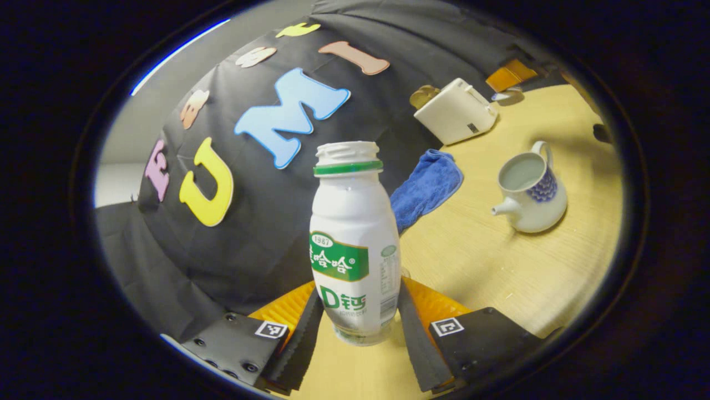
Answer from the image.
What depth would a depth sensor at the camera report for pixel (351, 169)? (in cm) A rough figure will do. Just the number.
9
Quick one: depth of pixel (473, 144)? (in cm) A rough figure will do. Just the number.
41
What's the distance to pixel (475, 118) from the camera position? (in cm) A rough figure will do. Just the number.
34
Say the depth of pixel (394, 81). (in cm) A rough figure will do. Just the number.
49
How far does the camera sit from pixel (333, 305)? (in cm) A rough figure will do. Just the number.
10
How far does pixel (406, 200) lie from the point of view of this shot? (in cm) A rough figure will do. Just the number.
45
